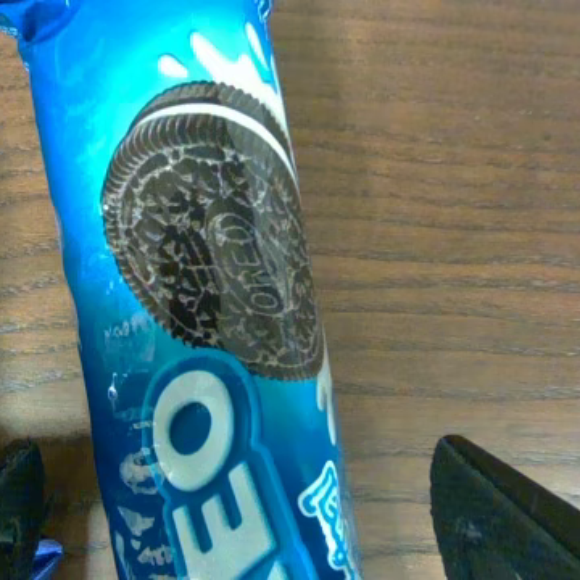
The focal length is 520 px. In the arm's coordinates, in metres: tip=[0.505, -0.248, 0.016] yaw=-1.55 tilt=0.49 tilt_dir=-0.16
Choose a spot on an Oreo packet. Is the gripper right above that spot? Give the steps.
Oreo packet: at (161, 110)
Going straight down, the gripper lands at: (229, 479)
Gap right in the image: about -0.012 m
Gap up in the image: about 0.059 m
Image right, in the arm's axes = (cos(yaw), sin(yaw)) = (cos(-1.55), sin(-1.55)) = (0.021, -1.000)
Image up, in the arm's axes = (-sin(yaw), cos(yaw)) = (1.000, 0.021)
Move = gap right * image right + gap up * image up = -0.012 * (0.021, -1.000) + 0.059 * (1.000, 0.021) = (0.059, 0.013) m
New position = tip + move = (0.505, -0.248) + (0.059, 0.013) = (0.564, -0.235) m
Distance to move = sqrt(0.059^2 + 0.013^2) = 0.060 m
Lined up (within 0.02 m)? 0.060 >= 0.02, so no
